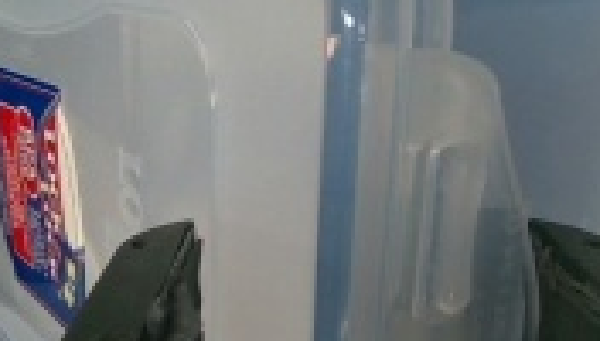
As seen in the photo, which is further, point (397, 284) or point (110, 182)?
point (110, 182)

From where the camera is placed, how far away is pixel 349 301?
0.081 metres

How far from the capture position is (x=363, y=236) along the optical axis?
80 millimetres

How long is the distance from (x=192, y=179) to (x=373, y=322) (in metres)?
0.049

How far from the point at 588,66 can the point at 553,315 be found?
0.049 metres

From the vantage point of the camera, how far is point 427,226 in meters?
0.083

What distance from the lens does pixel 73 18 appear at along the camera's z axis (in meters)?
0.168

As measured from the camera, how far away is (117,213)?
163 millimetres

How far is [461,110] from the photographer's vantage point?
0.271ft

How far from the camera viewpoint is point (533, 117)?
11.6cm

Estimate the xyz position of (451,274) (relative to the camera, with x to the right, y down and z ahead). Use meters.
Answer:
(0.018, 0.012, 0.086)

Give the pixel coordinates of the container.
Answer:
(141,18)

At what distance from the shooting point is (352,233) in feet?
0.262

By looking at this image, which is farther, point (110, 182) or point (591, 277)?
point (110, 182)

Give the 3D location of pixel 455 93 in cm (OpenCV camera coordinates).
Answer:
(1.7, -0.8, 8.2)

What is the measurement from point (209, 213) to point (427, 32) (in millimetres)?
49
